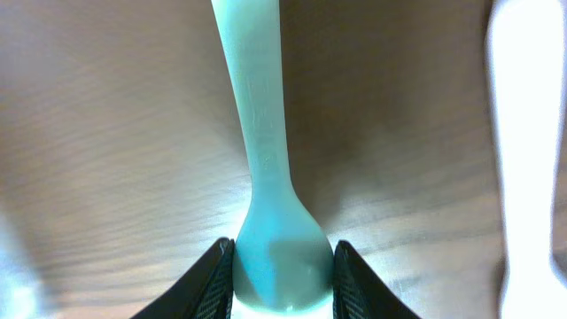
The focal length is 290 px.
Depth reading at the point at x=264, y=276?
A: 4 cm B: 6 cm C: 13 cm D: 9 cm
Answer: D: 9 cm
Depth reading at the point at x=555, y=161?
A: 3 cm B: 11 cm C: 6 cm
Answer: B: 11 cm
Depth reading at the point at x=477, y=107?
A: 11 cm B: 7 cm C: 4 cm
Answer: A: 11 cm
